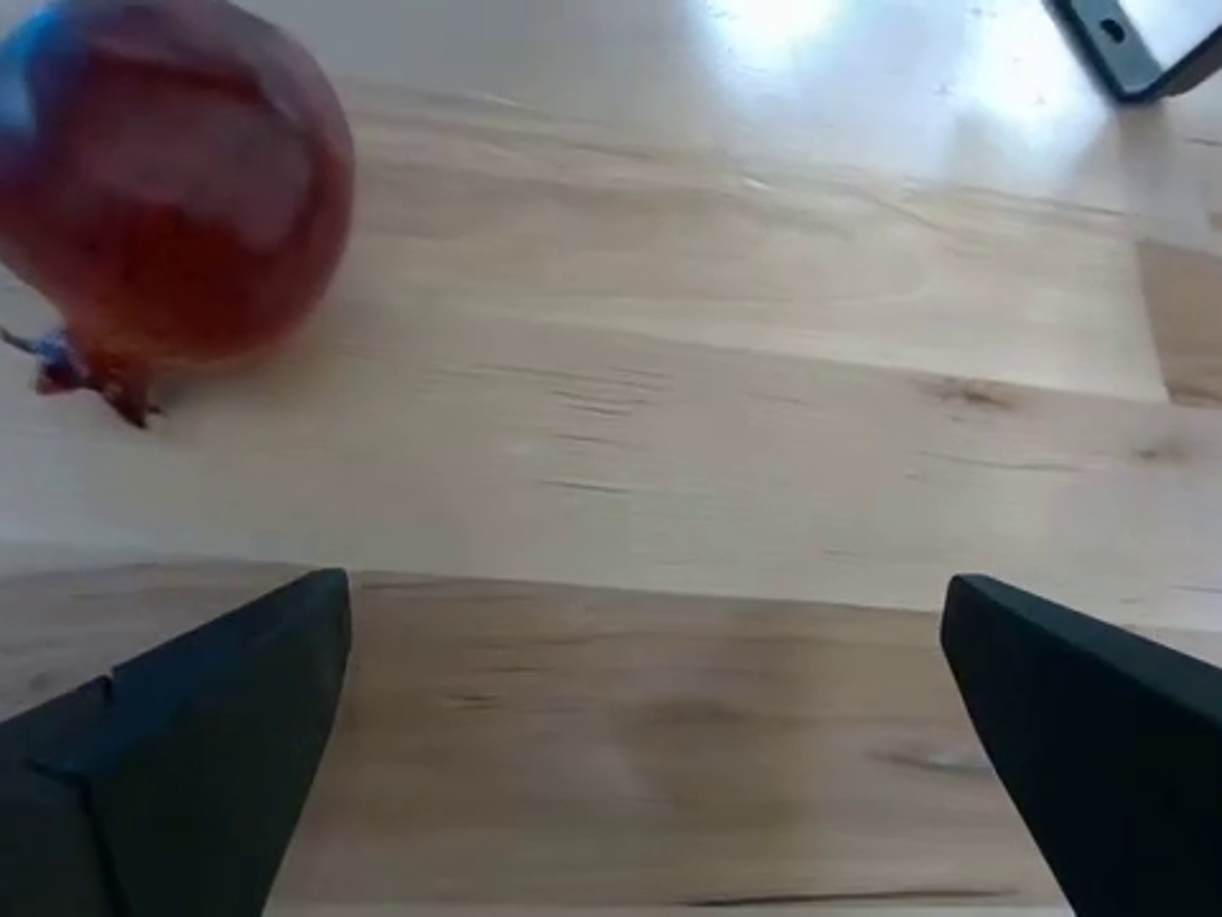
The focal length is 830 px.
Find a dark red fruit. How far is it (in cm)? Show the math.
Location: (154, 131)
Endpoints: (11, 267), (321, 76)
Size in pixels = sqrt((321 - 11)^2 + (267 - 76)^2) = 364 px
Physical size ≈ 4.4 cm
Distance = focal length * physical size / size in pixels = 830 * 4.4 / 364 = 10.0 cm
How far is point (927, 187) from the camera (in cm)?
16.9
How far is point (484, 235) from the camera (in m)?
0.144
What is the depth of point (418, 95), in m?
0.150
